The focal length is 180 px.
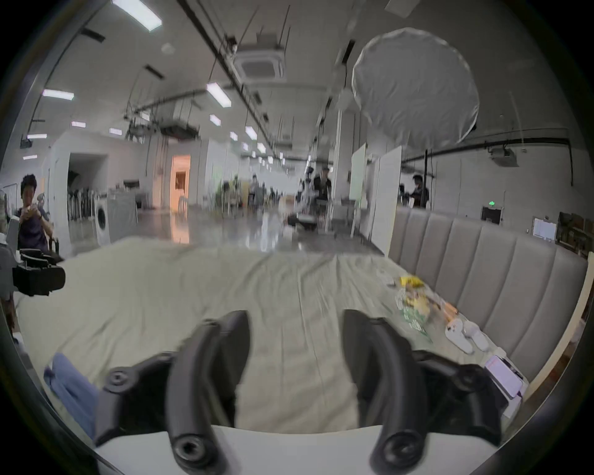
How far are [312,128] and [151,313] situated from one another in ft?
27.643

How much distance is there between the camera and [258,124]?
595.8 centimetres

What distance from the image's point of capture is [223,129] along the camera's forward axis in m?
6.180

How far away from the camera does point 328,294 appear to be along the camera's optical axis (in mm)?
625

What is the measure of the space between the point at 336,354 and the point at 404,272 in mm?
677

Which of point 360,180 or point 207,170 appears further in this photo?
point 207,170

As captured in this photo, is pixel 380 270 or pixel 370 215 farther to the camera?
pixel 370 215

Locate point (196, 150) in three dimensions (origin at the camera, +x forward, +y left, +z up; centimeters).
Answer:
(588.4, 414.9, 357.5)

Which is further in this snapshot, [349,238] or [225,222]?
[225,222]

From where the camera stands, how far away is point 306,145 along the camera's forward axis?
726.5 cm

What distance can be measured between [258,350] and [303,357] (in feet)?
0.338

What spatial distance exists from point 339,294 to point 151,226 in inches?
188.41

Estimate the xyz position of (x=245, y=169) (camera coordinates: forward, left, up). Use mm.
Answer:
(6964, 2233, 2948)

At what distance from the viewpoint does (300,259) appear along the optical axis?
3.119ft

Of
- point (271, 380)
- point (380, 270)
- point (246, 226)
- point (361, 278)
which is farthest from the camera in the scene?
point (246, 226)

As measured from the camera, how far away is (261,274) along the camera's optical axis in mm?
731

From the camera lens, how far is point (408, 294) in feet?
1.670

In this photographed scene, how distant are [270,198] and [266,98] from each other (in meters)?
4.147

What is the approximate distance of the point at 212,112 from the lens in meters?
5.488

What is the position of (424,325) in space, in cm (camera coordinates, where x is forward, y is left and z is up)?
(41.6, -40.4, -27.7)

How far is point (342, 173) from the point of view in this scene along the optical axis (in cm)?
551.3

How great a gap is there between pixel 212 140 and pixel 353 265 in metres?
7.664

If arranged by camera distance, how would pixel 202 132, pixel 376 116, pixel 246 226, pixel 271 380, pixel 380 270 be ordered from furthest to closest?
1. pixel 202 132
2. pixel 246 226
3. pixel 376 116
4. pixel 380 270
5. pixel 271 380
